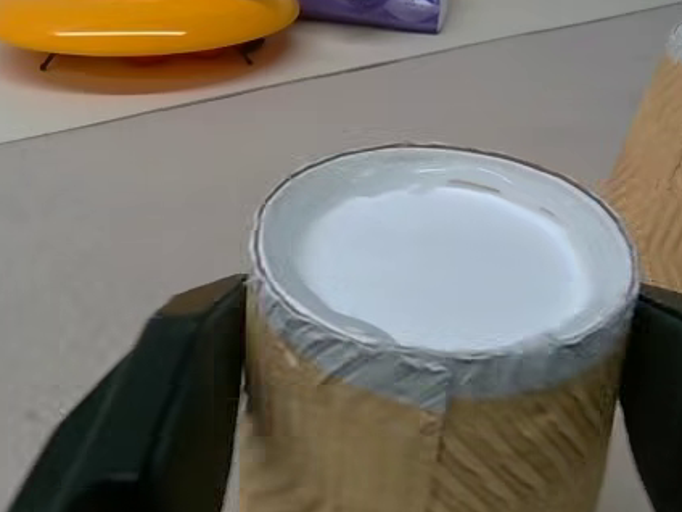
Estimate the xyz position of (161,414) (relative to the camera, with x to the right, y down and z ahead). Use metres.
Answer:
(-0.019, 0.017, 0.068)

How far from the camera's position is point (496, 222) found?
0.102 meters

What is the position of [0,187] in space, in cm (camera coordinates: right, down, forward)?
(-13.9, -2.8, 26.4)

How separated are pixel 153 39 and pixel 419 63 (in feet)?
0.534

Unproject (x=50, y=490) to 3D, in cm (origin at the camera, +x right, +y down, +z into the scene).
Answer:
(-2.9, 2.3, 6.4)

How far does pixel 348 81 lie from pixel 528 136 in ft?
0.374

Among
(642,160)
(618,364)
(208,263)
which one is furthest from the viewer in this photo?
(208,263)

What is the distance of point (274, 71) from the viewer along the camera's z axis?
1.252 ft

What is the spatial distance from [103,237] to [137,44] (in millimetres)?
146

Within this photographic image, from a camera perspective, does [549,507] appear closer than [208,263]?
Yes

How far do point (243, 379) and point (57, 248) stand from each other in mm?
154

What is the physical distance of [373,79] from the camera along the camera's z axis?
375 mm

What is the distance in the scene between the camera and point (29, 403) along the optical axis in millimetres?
167

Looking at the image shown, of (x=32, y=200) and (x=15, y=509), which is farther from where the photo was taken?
(x=32, y=200)

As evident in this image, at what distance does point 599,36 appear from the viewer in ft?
1.543

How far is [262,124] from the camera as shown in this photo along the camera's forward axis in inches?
12.52

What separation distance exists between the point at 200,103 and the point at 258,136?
51 mm

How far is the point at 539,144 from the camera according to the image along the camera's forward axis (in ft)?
1.009

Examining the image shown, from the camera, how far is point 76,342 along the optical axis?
18.6cm

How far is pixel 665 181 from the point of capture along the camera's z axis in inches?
7.00

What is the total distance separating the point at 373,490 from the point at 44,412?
0.116m

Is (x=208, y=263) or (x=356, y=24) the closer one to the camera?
(x=208, y=263)

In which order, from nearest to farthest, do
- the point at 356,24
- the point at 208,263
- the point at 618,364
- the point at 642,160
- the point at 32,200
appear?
the point at 618,364 < the point at 642,160 < the point at 208,263 < the point at 32,200 < the point at 356,24
